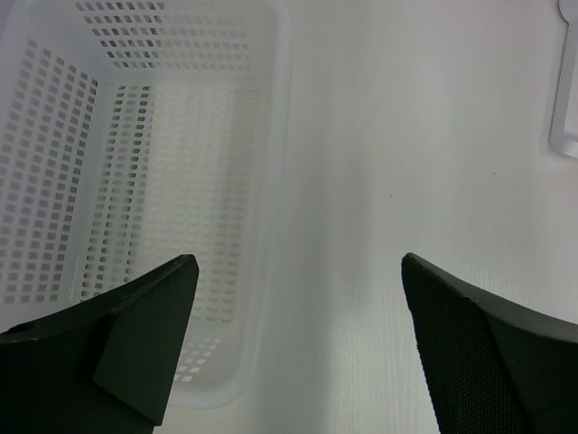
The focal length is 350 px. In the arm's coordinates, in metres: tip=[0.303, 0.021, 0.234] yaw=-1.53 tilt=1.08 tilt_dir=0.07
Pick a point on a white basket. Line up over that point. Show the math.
White basket: pixel (143, 112)
Where the gripper would land: (309, 281)
Gap right in the picture ≈ -0.191 m
Gap up in the picture ≈ 0.191 m
Picture right, in the arm's axes = (cos(yaw), sin(yaw)) = (cos(-1.53), sin(-1.53)) = (0.041, -0.999)
Picture up, in the arm's axes = (-sin(yaw), cos(yaw)) = (0.999, 0.041)
Move = gap right × picture right + gap up × picture up = -0.191 × (0.041, -0.999) + 0.191 × (0.999, 0.041) = (0.183, 0.199) m
Target = tip + move = (0.303, 0.021) + (0.183, 0.199) = (0.486, 0.220) m
Distance to move = √(0.183² + 0.199²) = 0.270 m
Lined up before moving (within 0.02 m)? 0.270 ≥ 0.02, so no
